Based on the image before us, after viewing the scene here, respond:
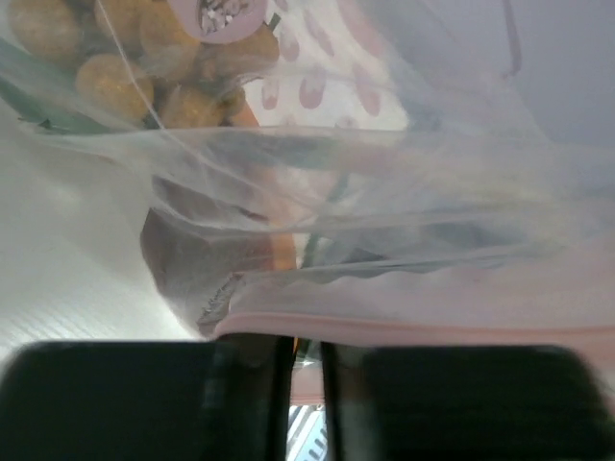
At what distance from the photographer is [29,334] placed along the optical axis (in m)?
0.222

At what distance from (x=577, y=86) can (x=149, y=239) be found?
444mm

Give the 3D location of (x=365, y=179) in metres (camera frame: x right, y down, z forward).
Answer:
(0.045, -0.037, 0.289)

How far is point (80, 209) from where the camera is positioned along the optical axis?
24.2 centimetres

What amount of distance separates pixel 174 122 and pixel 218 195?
56mm

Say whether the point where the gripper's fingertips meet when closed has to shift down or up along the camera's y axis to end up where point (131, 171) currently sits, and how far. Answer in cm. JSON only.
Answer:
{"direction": "up", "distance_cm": 5.5}

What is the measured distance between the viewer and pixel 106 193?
253 mm

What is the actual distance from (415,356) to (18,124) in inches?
10.57

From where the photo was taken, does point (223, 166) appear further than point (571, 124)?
No

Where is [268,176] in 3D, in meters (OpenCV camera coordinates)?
(-0.028, -0.036, 0.269)

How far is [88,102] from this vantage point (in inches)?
9.30

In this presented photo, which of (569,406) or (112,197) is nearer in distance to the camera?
(569,406)

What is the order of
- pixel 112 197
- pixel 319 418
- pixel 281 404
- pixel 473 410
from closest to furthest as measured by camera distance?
pixel 473 410 < pixel 281 404 < pixel 112 197 < pixel 319 418

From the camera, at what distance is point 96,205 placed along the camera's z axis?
24.9 centimetres

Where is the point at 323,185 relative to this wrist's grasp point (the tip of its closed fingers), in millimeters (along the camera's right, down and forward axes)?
(14, -48, 130)

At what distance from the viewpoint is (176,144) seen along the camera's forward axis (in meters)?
0.253

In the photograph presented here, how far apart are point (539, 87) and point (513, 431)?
45.3cm

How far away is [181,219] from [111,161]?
2.29 inches

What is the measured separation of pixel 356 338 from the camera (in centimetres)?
8.2

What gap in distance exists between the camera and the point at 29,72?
8.63 inches

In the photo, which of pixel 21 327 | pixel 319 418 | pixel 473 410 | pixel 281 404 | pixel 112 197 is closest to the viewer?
pixel 473 410

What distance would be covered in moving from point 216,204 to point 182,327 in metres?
0.100

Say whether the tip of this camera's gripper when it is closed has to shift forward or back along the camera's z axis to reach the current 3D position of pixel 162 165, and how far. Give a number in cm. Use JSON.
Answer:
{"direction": "forward", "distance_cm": 10.6}

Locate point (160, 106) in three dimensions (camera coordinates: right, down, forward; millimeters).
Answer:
(-97, -80, 249)

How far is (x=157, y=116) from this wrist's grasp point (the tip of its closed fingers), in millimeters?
166

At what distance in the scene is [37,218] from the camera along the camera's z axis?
22.7cm

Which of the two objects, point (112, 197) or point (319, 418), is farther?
point (319, 418)
